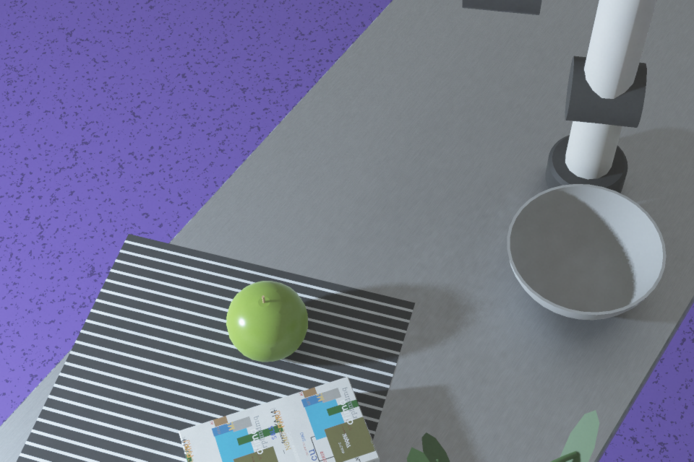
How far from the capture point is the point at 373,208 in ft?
4.075

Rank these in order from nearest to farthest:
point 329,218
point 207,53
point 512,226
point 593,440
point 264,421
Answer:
1. point 593,440
2. point 264,421
3. point 512,226
4. point 329,218
5. point 207,53

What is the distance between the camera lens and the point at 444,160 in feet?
4.191

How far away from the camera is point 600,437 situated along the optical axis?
1.082 meters

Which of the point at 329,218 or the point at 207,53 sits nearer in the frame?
the point at 329,218

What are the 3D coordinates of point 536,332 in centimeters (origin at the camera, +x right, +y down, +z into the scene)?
(19.2, 10.3, 114.9)

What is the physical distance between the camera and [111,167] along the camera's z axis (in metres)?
2.252

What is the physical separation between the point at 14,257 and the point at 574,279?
4.237 feet

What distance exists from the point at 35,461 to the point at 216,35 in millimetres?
1511

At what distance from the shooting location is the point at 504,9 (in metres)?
1.030

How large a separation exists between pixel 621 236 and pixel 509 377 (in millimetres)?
201

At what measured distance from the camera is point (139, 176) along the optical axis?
223.8 centimetres

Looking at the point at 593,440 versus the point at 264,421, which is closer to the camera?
the point at 593,440

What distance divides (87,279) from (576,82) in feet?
4.085

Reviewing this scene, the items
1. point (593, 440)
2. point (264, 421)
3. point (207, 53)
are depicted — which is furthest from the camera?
point (207, 53)

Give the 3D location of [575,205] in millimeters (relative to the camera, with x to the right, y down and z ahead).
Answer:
(242, -27, 1198)

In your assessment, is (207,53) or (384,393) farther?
(207,53)

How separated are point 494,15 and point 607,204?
0.335m

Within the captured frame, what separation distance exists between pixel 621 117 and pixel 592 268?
0.551 ft

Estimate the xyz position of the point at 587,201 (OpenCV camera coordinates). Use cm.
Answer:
(25.4, -3.1, 119.4)

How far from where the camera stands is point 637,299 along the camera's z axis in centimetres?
110.3

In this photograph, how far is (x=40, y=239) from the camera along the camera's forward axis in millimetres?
2158

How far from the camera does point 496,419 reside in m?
1.096
